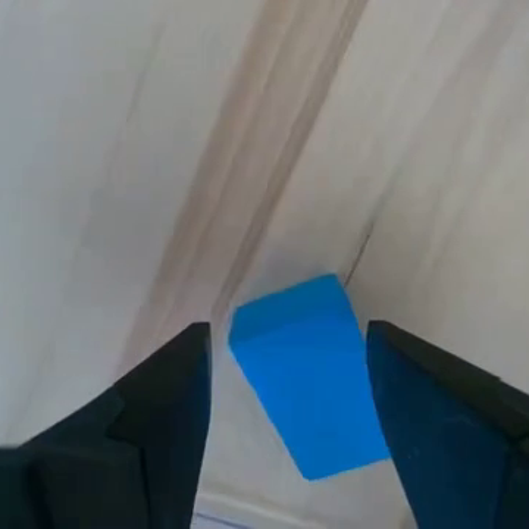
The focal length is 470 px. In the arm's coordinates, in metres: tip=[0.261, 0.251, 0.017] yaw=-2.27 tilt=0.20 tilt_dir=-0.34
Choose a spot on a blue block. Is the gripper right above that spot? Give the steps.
Blue block: at (310, 373)
Going straight down, the gripper lands at: (287, 342)
Gap right in the picture ≈ 0.006 m
Gap up in the picture ≈ -0.008 m
Picture right, in the arm's axes = (cos(yaw), sin(yaw)) = (cos(-2.27), sin(-2.27)) = (-0.644, -0.765)
Picture up, in the arm's axes = (-sin(yaw), cos(yaw)) = (0.765, -0.644)
Move = gap right * picture right + gap up * picture up = 0.006 * (-0.644, -0.765) + (-0.008) * (0.765, -0.644) = (-0.010, 0.001) m
Target = tip + move = (0.261, 0.251) + (-0.010, 0.001) = (0.251, 0.252) m
Distance to move = sqrt((-0.010)^2 + 0.001^2) = 0.010 m
Lined up (within 0.02 m)? 0.010 < 0.02, so yes
